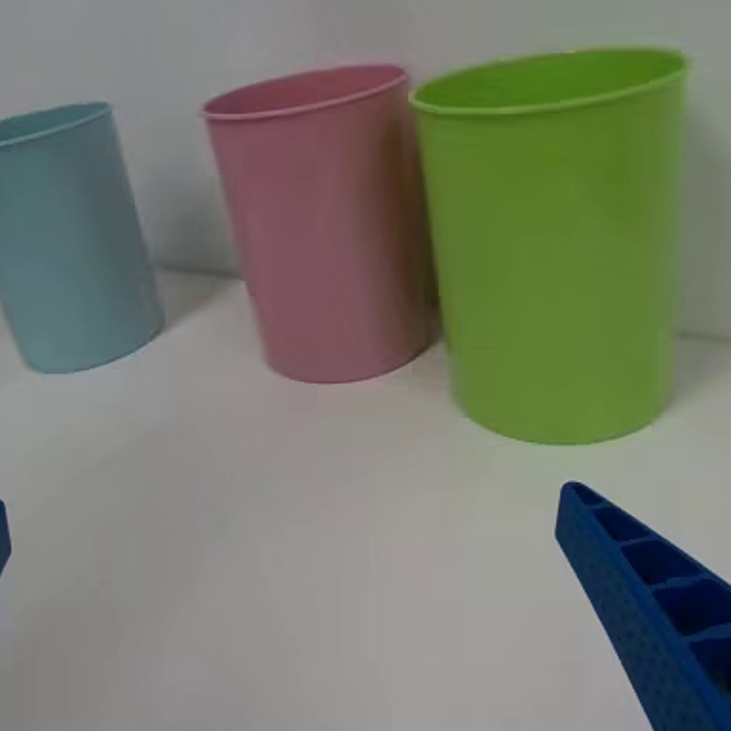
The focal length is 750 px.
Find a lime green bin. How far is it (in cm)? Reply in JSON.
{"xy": [561, 249], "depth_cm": 40.6}
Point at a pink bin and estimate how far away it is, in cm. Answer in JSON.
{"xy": [321, 230], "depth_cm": 51.9}
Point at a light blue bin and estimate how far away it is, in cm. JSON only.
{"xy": [57, 242], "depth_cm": 62.8}
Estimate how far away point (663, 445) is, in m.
0.455
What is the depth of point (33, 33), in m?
0.823
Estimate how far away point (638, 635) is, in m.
0.116
